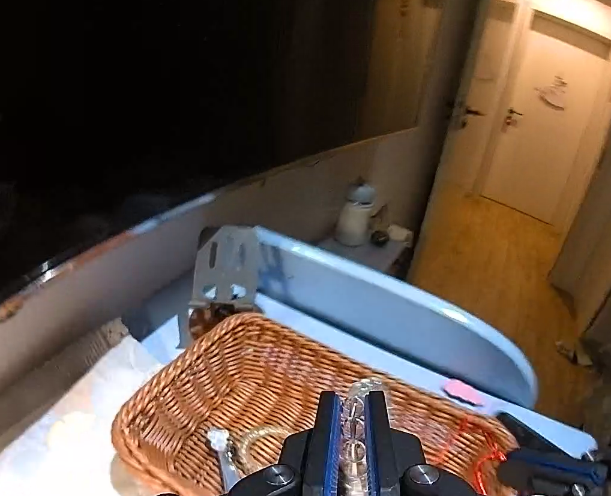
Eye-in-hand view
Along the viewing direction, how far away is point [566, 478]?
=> 5 in
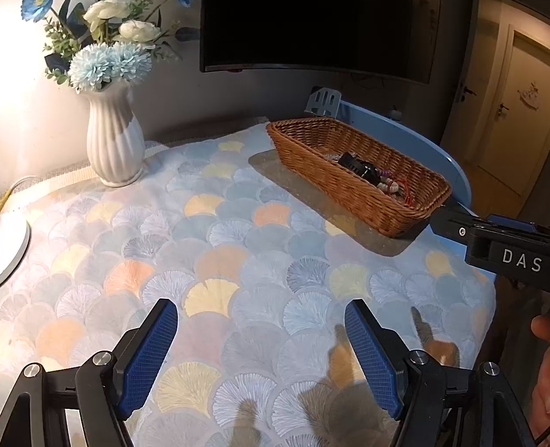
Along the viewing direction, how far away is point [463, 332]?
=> 9 in
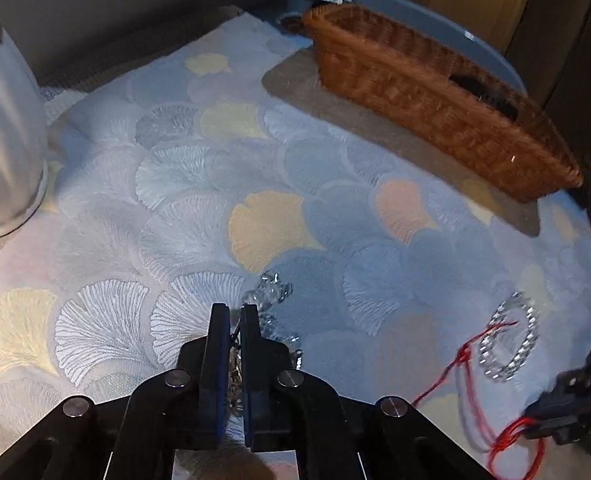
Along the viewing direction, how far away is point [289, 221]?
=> 7 in
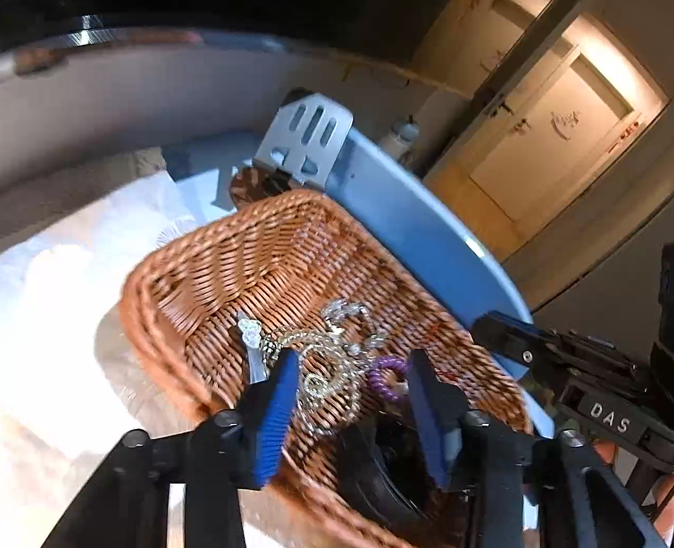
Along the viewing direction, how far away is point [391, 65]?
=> 11 in
